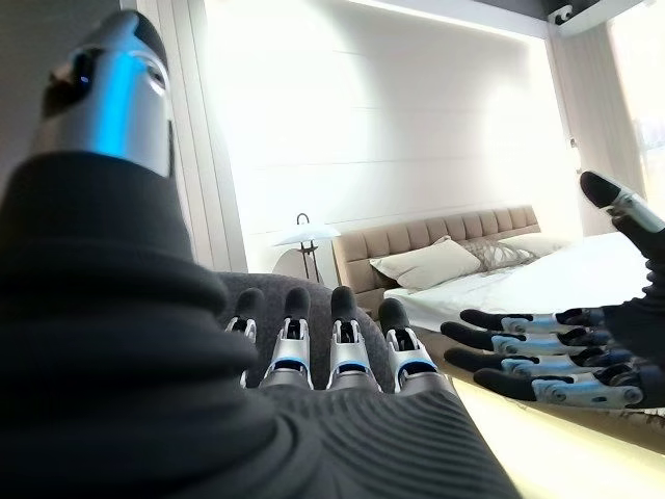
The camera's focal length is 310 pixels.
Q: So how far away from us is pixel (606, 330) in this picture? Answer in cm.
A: 18.5 centimetres
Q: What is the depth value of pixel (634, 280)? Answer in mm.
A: 990 millimetres
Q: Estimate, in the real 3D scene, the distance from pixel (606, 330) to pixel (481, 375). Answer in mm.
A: 78 millimetres
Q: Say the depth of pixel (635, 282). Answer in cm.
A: 96.7 centimetres
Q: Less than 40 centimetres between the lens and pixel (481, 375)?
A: yes
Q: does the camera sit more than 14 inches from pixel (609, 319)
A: no
